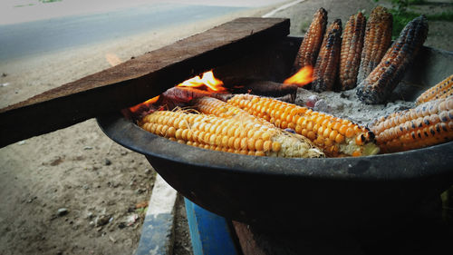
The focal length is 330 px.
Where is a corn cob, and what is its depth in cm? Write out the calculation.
Position in the image: (227, 134)
Endpoints: (142, 120), (322, 152)
Span in the image = √((322 - 142)² + (152 - 120)²) = 183 px
Real span ≈ 18.0 cm
Distance from the camera = focal length · real span / span in the image = 330 · 18.0 / 183 = 32.5 cm
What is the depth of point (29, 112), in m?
0.311
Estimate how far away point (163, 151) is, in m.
0.284
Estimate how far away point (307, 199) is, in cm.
26.6
